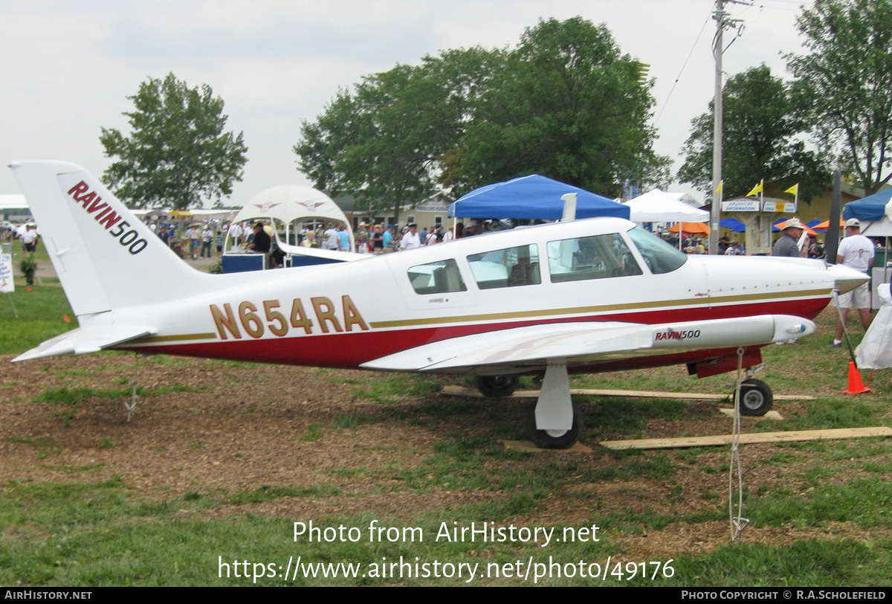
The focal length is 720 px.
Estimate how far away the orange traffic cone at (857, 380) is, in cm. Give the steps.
Edges: (854, 361), (854, 394)
Physical span ≈ 40.3 cm
Span in the image = 394 − 361 = 33 px
Distance = focal length × physical span / span in the image = 720 × 40.3 / 33 = 879.3 cm
